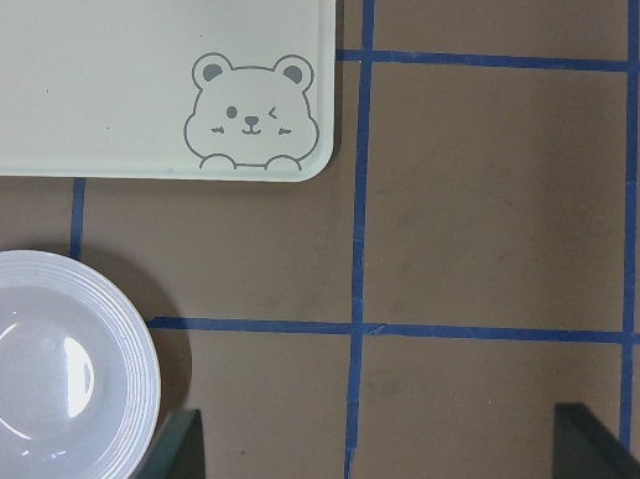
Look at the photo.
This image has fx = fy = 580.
Give the straight-line distance between the white round plate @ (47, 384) and the tool tip. Measure in m. Number only. Answer: 0.427
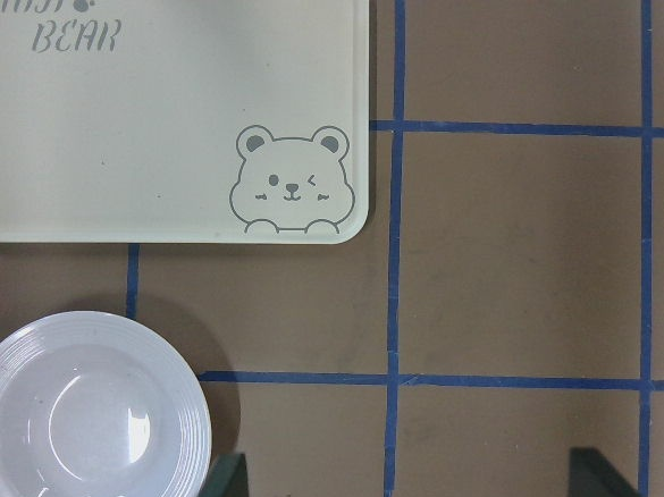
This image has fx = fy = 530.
Give the straight-line distance between the white round plate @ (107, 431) and the tool tip. Measure in m. Number only. Answer: 0.422
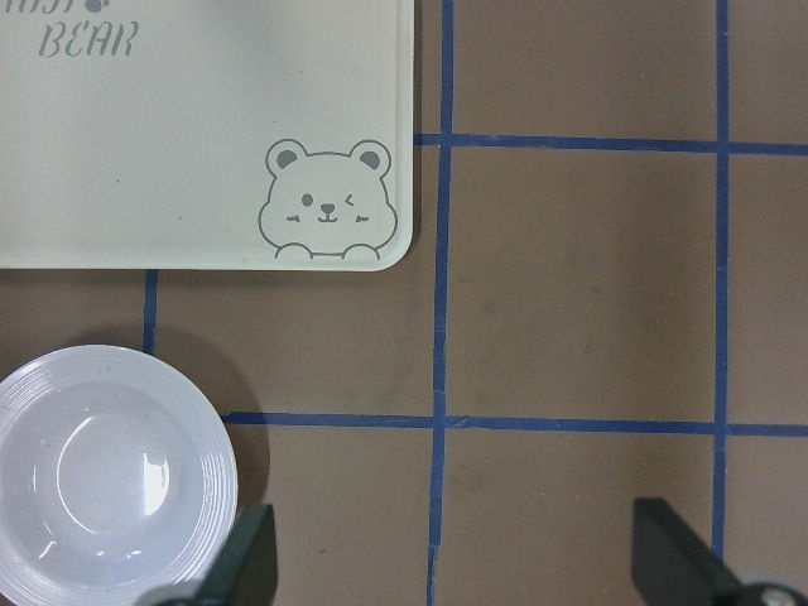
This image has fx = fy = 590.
Give the straight-line distance between the white round plate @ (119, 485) and the tool tip. Measure in m. Number only. Answer: 0.424
